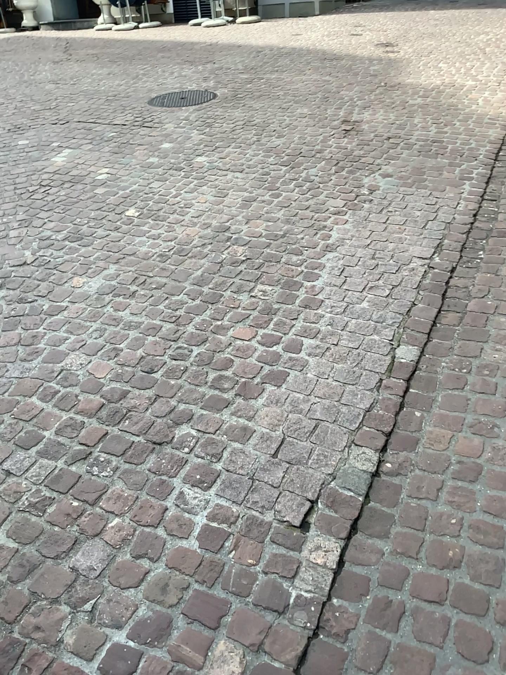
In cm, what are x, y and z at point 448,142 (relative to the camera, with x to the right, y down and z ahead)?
(150, -144, 429)

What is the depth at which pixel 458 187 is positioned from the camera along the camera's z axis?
141 inches

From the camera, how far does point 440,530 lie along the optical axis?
1.57 meters

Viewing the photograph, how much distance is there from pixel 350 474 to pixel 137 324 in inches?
48.7

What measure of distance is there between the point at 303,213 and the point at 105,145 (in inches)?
94.0

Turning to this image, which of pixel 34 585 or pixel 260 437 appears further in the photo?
pixel 260 437

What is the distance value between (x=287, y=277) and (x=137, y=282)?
765mm

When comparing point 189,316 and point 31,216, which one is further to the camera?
point 31,216

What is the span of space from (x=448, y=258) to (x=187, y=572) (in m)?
2.03

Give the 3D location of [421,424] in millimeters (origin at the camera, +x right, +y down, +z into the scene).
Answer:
(583, 324, 1926)

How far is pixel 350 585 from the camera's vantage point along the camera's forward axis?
1468 mm

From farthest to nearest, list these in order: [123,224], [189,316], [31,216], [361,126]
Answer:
[361,126]
[31,216]
[123,224]
[189,316]

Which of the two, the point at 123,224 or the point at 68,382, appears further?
the point at 123,224

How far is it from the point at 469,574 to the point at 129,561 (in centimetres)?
91

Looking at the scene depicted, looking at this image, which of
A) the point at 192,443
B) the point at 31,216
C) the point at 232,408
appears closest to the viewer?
the point at 192,443

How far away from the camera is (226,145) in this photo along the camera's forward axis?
4605mm

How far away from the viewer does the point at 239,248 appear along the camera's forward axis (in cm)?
308

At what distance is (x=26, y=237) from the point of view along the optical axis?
3426mm

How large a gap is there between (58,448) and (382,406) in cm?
116

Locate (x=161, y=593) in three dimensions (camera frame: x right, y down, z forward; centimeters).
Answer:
(-24, 70, 148)

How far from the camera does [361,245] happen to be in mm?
3008

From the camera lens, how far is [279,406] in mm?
2051

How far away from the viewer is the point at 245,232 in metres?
3.24
